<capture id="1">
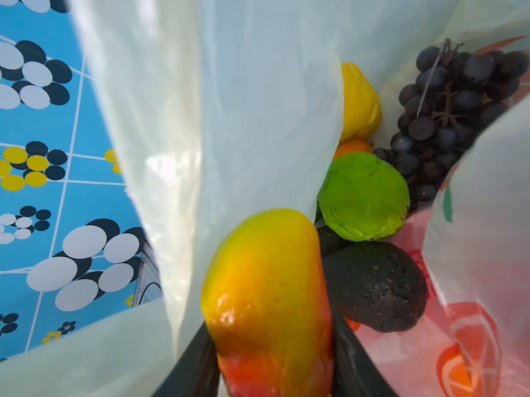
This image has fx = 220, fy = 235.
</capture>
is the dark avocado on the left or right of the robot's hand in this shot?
right
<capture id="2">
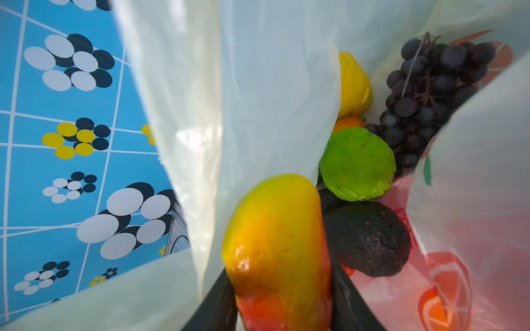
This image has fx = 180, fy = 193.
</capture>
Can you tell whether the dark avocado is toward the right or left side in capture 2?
right
